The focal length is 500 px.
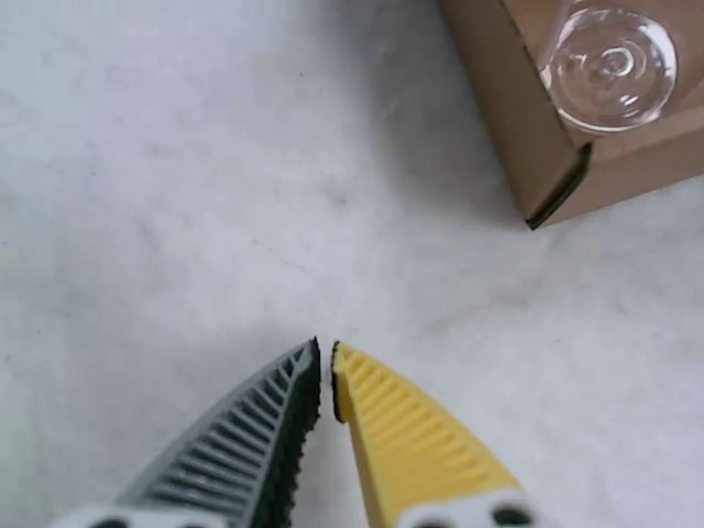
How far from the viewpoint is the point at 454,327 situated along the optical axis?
0.16 m

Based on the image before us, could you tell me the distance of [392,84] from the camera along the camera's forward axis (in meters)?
0.18

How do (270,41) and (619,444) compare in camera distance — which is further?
(270,41)

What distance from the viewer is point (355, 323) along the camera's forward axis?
0.537 feet

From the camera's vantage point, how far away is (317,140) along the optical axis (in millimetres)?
177

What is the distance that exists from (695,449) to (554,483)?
43mm

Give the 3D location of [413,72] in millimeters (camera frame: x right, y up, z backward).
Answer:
(22, 70, -180)

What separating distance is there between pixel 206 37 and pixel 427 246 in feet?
0.38

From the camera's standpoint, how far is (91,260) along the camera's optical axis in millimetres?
177

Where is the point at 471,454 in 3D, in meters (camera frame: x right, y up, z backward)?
(0.022, -0.035, -0.091)

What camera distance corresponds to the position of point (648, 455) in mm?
149

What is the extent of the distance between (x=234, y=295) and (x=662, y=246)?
0.14 metres

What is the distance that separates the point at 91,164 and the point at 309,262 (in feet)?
0.30

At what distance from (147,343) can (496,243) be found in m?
0.12

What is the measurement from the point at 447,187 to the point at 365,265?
0.04 m

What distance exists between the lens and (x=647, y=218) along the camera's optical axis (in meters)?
0.16

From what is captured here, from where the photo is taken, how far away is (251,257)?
0.17m

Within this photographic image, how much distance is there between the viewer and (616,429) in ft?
0.50

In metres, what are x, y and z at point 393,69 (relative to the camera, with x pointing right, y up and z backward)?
(0.015, 0.071, -0.181)

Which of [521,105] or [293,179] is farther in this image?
[293,179]

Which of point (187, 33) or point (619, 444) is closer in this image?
point (619, 444)
